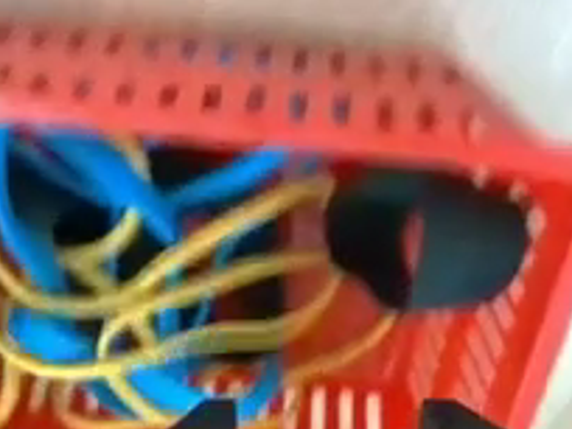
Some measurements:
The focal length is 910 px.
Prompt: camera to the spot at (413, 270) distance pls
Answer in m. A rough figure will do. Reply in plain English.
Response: Looking through the camera, the spot at (413, 270) is about 0.16 m away.

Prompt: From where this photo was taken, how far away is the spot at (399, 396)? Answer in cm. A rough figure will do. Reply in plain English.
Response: Looking through the camera, the spot at (399, 396) is about 23 cm away.

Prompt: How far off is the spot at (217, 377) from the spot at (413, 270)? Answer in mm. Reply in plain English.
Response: The 3D distance between the spot at (413, 270) and the spot at (217, 377) comes to 58 mm.

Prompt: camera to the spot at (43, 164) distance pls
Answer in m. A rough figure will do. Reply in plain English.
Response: Looking through the camera, the spot at (43, 164) is about 0.18 m away.

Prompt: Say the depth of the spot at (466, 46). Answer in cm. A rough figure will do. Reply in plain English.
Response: Along the camera's viewing axis, the spot at (466, 46) is 19 cm out.

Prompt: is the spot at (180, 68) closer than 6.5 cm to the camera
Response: No

